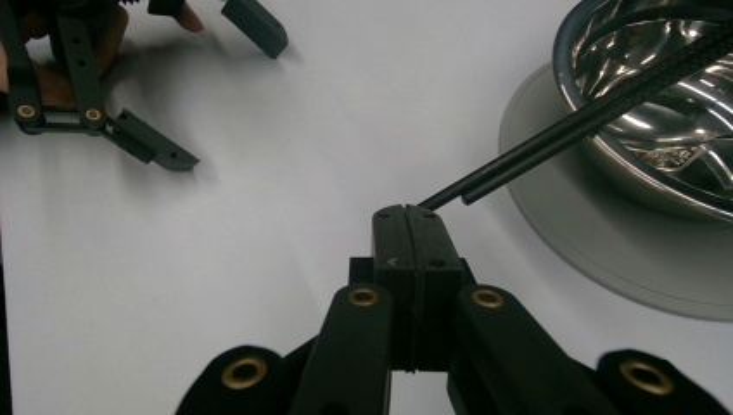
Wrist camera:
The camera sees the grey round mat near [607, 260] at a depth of 16.4 cm.
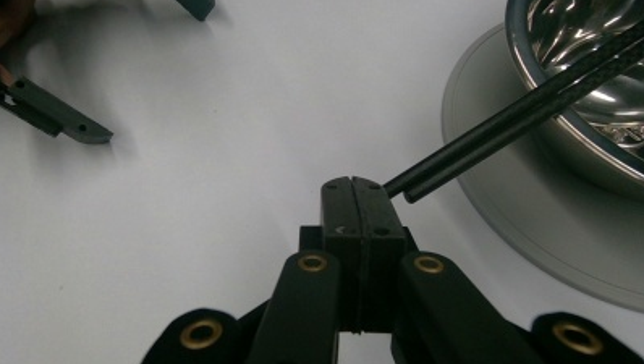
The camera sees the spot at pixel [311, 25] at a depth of 20.6 cm.
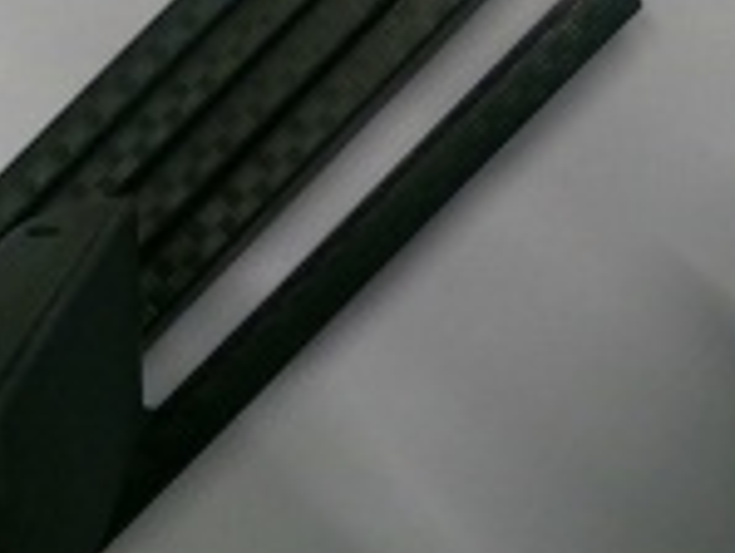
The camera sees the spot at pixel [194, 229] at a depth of 11.1 cm.
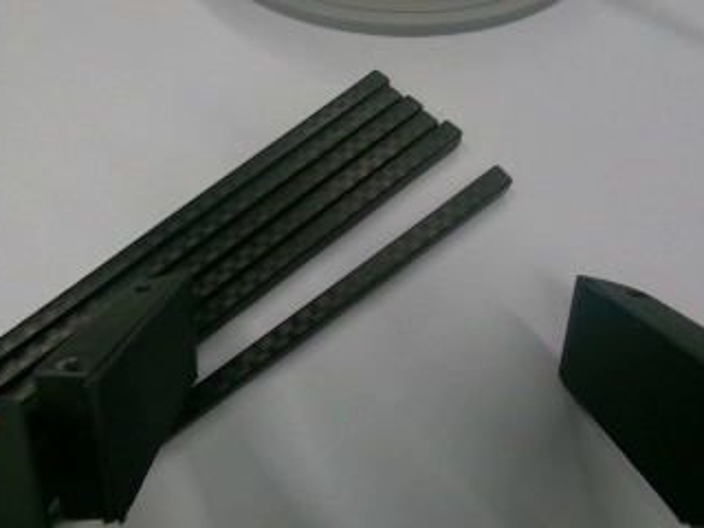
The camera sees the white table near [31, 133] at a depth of 12.8 cm.
